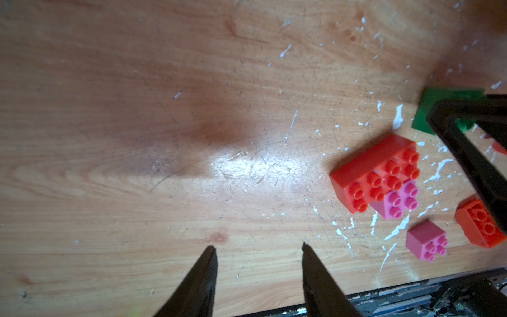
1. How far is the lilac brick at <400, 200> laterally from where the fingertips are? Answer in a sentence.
The horizontal offset in the image from the tool tip to the lilac brick at <400, 200> is 4.8 inches to the right.
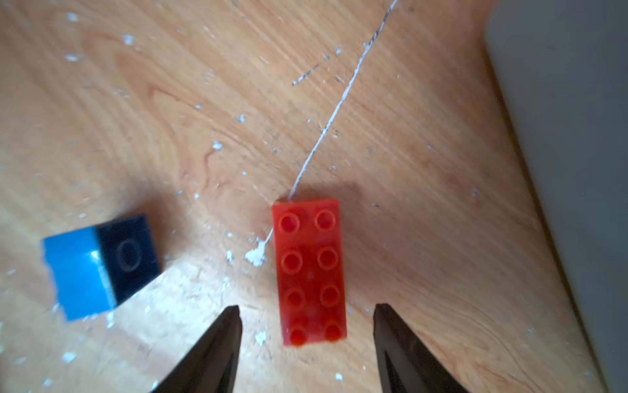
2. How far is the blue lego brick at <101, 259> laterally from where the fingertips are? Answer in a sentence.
The horizontal offset in the image from the tool tip to the blue lego brick at <101, 259> is 3.2 inches to the left.
